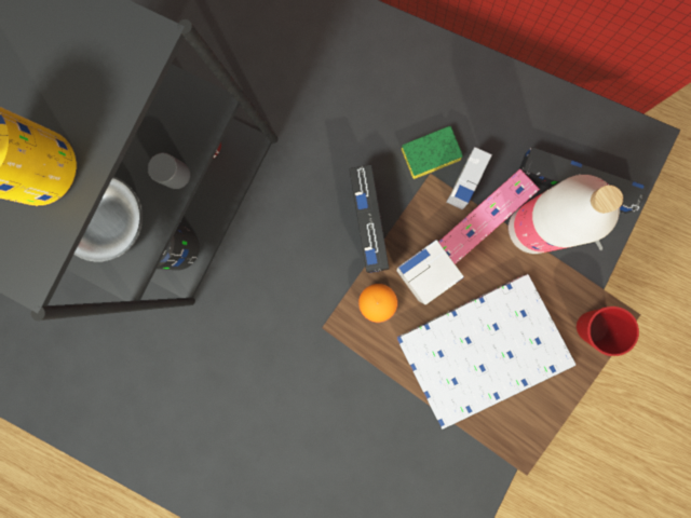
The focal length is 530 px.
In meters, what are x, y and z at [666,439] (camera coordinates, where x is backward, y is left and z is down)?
(-1.694, -1.028, 0.579)

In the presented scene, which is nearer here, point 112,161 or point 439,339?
point 112,161

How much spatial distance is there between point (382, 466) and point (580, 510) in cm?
114.3

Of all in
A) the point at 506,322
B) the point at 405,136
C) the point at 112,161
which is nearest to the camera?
the point at 112,161

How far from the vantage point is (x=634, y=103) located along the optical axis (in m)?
1.15

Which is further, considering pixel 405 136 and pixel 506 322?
pixel 405 136

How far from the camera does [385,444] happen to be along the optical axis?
917mm

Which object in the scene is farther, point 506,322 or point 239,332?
point 239,332

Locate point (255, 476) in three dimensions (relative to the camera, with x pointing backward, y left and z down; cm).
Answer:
(-93.3, 15.9, 38.4)

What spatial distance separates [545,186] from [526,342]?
0.27 meters

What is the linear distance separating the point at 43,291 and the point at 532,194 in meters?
0.72

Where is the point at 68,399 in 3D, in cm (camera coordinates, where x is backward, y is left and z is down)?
(-96.9, 50.7, 25.8)

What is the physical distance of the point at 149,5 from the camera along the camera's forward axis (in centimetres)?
99.4

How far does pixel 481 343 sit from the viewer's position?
2.884 feet

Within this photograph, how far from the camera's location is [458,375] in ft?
2.89

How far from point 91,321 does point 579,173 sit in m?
0.89

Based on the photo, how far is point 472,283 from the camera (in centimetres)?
91.7

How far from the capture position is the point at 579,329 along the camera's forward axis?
2.874 feet

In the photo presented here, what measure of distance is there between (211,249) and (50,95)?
43.3 centimetres

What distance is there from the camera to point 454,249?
0.88m

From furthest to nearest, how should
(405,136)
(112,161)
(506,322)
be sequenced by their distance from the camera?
(405,136) > (506,322) > (112,161)

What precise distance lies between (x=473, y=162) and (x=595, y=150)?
0.23 m

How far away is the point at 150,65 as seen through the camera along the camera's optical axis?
544 millimetres
